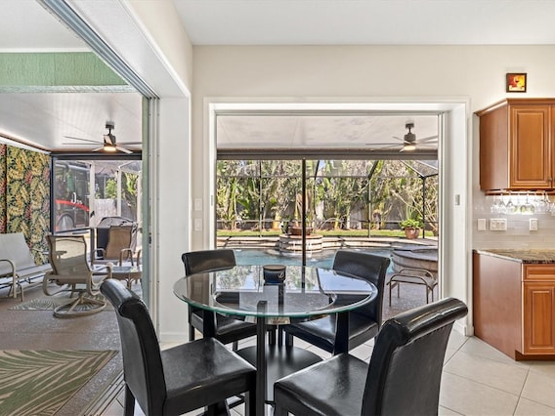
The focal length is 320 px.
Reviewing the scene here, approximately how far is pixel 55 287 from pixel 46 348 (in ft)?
8.57

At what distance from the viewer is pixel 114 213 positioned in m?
5.59

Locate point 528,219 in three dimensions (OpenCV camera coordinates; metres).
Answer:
(2.42, 0.11, 3.22)

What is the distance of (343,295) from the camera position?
179 cm

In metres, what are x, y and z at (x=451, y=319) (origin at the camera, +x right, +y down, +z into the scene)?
(0.61, 0.39, 1.16)

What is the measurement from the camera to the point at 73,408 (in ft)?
6.45

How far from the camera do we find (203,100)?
3.13 metres

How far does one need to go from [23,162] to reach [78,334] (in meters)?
3.87

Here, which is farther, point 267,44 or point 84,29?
point 267,44

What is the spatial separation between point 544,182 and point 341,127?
2086 millimetres

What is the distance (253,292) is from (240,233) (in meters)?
2.54

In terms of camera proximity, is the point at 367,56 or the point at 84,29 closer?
the point at 84,29

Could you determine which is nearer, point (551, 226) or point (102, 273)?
point (551, 226)

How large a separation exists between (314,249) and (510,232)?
2269mm

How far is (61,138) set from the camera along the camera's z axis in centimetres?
548

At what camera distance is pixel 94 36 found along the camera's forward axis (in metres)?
1.88

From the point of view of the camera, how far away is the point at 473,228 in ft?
10.6

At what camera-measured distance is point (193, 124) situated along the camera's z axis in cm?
312

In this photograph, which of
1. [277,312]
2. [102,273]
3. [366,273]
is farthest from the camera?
[102,273]

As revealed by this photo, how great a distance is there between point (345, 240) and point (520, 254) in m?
2.10

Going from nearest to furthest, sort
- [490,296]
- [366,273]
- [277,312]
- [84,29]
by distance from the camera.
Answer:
[277,312] → [84,29] → [366,273] → [490,296]

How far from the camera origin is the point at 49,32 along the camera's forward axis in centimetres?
255

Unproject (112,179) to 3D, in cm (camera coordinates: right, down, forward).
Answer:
(-296, -52, 564)
